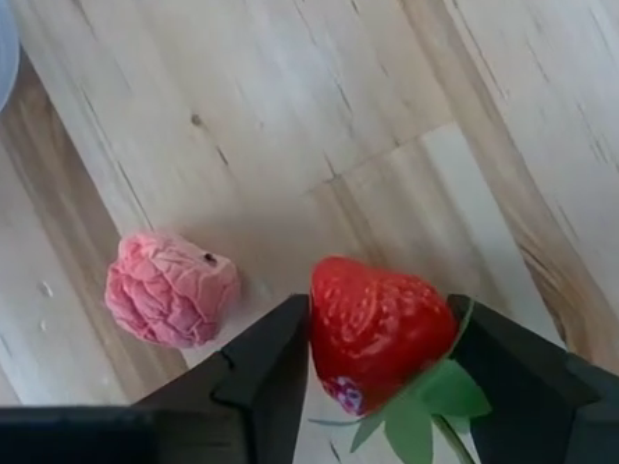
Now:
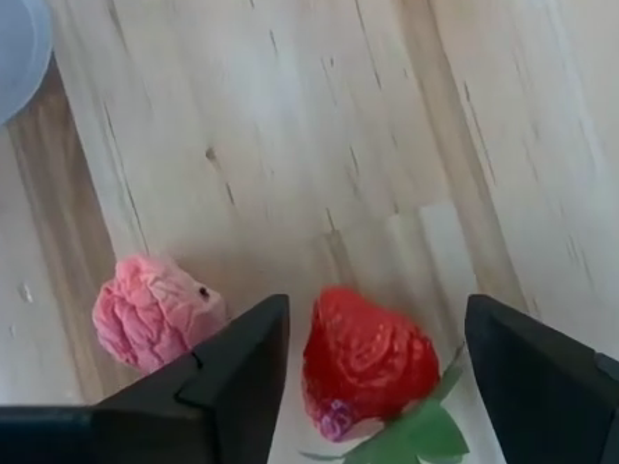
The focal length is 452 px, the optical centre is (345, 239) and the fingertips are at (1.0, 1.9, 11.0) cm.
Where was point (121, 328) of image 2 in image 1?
[132, 304]
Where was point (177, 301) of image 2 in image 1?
[181, 269]
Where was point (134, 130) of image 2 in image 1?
[115, 108]
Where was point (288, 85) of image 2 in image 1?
[262, 32]
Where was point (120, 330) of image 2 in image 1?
[132, 307]
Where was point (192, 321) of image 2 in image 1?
[200, 287]
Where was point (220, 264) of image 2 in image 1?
[225, 228]
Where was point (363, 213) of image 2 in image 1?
[362, 152]
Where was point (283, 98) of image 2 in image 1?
[259, 47]
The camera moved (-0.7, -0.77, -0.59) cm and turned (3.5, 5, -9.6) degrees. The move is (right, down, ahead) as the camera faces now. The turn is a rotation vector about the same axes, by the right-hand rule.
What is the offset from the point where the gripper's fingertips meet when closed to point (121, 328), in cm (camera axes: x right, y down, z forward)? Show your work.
Same point in image 1: (132, 304)
Lens distortion: small
Without the rotation = (132, 304) rotated by (-3.5, -5, 9.6) degrees = (69, 294)
Shift in x = 69 − 121 = -52 px
Pixels from centre = 69 − 345 = -276 px
Depth = (focal length × move right − pixels from centre × move ahead) ÷ shift = (452 × (-0.7) − (-276) × (-0.59)) ÷ (-52) = (-316.4 − 162.84) ÷ (-52) = -479.24 ÷ (-52) = 9.2 cm
Right of the camera = (x − centre x) × depth ÷ focal length = (121 − 345) × 9.2 ÷ 452 = -4.6 cm
Down from the camera = (y − centre y) × depth ÷ focal length = (328 − 239) × 9.2 ÷ 452 = 1.8 cm
From the fingertips = (right, down, depth) − fingertips = (-4.6, 1.8, 9.2) − (1.0, 1.9, 11.0) = (-5.6, -0.1, -1.8) cm
Would closing now pinch that exact spot? no
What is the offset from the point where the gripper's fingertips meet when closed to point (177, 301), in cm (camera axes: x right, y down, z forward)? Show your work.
Same point in image 1: (181, 269)
Lens distortion: small
Without the rotation = (181, 269) rotated by (-3.5, -5, 9.6) degrees = (129, 266)
Shift in x = 129 − 177 = -48 px
Pixels from centre = 129 − 345 = -216 px
Depth = (focal length × move right − pixels from centre × move ahead) ÷ shift = (452 × (-0.7) − (-216) × (-0.59)) ÷ (-48) = (-316.4 − 127.44) ÷ (-48) = -443.84 ÷ (-48) = 9.2 cm
Right of the camera = (x − centre x) × depth ÷ focal length = (177 − 345) × 9.2 ÷ 452 = -3.4 cm
Down from the camera = (y − centre y) × depth ÷ focal length = (301 − 239) × 9.2 ÷ 452 = 1.3 cm
From the fingertips = (right, down, depth) − fingertips = (-3.4, 1.3, 9.2) − (1.0, 1.9, 11.0) = (-4.4, -0.6, -1.8) cm
Would closing now pinch that exact spot? maybe
